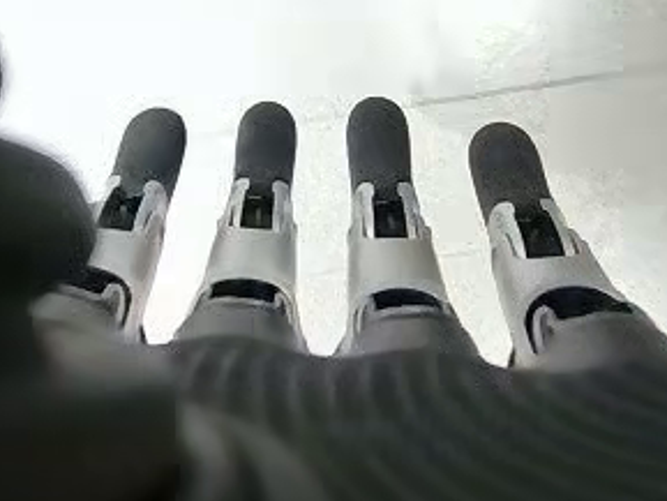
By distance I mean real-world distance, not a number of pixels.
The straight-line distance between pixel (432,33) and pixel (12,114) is 0.382 metres.
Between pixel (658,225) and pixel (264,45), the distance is 0.333 metres.
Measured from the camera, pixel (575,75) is 0.503 metres away.
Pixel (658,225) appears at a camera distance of 0.544 metres.
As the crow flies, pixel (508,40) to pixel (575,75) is 0.053 metres.
